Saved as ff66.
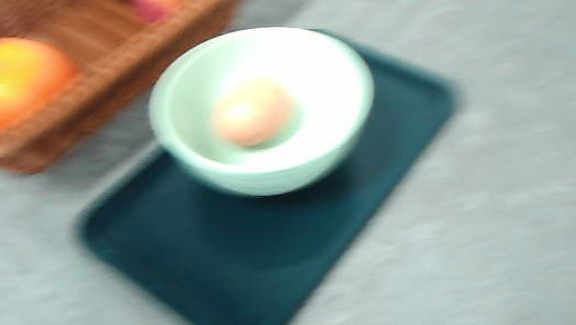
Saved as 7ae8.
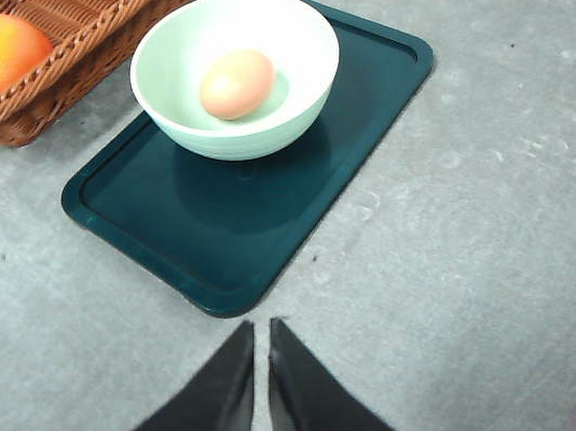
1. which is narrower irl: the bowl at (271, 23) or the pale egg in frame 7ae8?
pale egg
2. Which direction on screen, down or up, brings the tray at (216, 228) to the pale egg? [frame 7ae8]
up
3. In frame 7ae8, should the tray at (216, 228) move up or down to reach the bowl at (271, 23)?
up
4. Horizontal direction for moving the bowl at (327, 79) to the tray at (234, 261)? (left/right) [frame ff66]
left
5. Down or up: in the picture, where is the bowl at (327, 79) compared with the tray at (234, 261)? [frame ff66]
up
